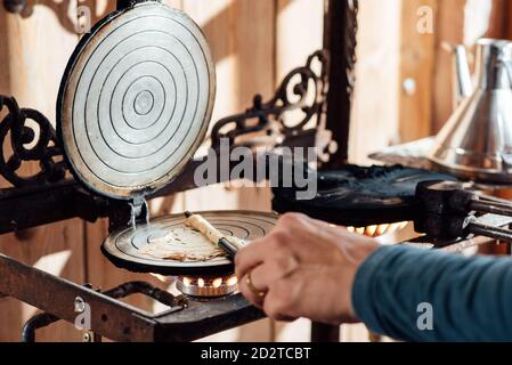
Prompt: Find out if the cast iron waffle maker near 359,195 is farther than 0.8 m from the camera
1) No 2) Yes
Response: 2)

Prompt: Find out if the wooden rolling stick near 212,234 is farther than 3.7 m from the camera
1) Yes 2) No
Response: 2)

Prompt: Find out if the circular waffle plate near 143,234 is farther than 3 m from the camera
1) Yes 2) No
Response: 2)

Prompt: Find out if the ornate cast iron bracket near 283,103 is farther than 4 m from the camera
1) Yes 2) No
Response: 2)

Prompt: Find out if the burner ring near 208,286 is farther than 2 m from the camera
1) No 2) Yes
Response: 1)

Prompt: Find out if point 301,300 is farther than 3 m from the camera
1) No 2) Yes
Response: 1)

